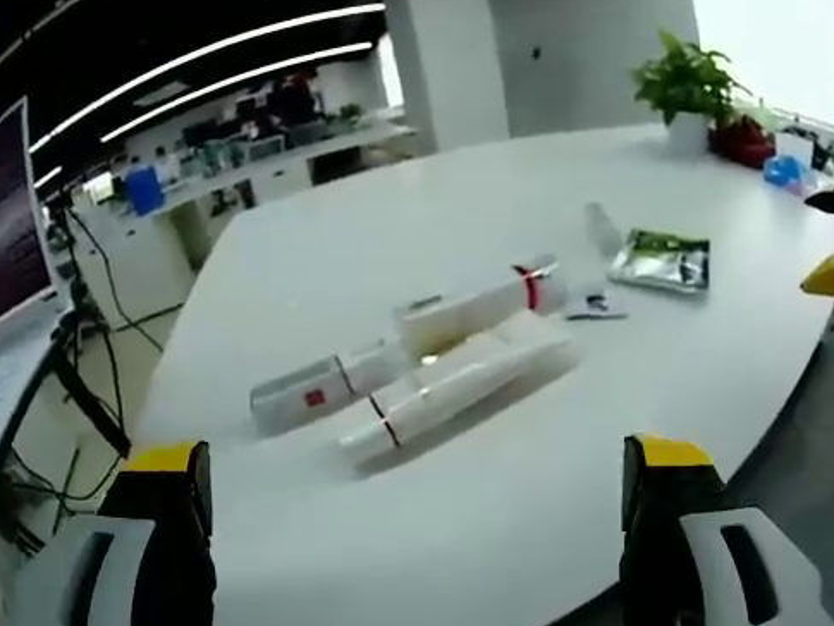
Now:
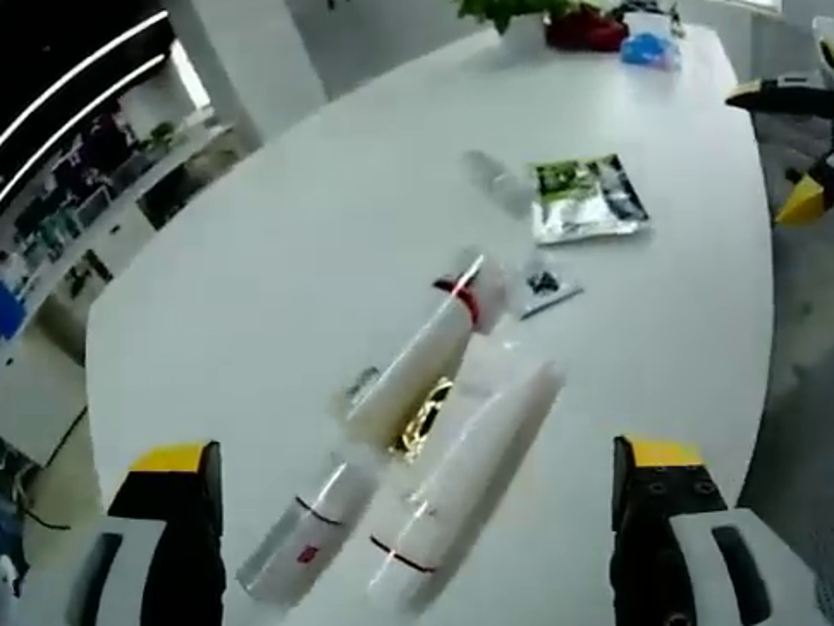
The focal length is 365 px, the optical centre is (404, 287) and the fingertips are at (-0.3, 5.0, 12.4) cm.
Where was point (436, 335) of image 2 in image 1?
[496, 296]
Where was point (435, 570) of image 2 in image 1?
[403, 446]
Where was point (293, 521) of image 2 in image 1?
[320, 371]
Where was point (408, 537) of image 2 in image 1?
[399, 411]
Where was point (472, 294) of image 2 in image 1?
[536, 285]
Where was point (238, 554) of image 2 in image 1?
[263, 372]
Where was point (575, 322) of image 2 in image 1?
[609, 334]
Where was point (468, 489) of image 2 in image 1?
[462, 393]
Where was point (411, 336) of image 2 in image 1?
[477, 289]
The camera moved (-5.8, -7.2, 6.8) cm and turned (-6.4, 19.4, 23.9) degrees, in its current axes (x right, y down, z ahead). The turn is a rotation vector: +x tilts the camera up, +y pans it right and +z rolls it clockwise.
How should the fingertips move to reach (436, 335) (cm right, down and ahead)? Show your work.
Same point in image 1: (496, 296)
Lens distortion: small
With the camera's turn undone = (496, 296) rotated by (6.4, -19.4, -23.9) degrees = (361, 244)
Disparity in y = 244 - 335 = -91 px
Pixels from centre = 244 - 287 = -43 px
Depth = (focal length · move down - pixels from centre · move ahead) / disparity = (365 · (-7.2) - (-43) · 6.8) / (-91) = (-2628 - (-292.4)) / (-91) = -2335.6 / (-91) = 25.7 cm
Right of the camera = (x - centre x) · depth / focal length = (436 - 404) · 25.7 / 365 = 2.3 cm
Down from the camera = (y - centre y) · depth / focal length = (335 - 287) · 25.7 / 365 = 3.4 cm
From the fingertips = (right, down, depth) - fingertips = (2.3, 3.4, 25.7) - (-0.3, 5.0, 12.4) = (2.6, -1.6, 13.3) cm
Between the fingers? no
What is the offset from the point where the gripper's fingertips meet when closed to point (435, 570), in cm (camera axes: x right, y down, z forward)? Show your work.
Same point in image 1: (403, 446)
Lens distortion: too large to triangulate
Depth by eye ≈ 16.3 cm
Right of the camera ≈ 1.8 cm
Down from the camera ≈ 16.2 cm
From the fingertips = (right, down, depth) - fingertips = (1.8, 16.2, 16.3) - (-0.3, 5.0, 12.4) = (2.1, 11.2, 3.9) cm
Between the fingers? no
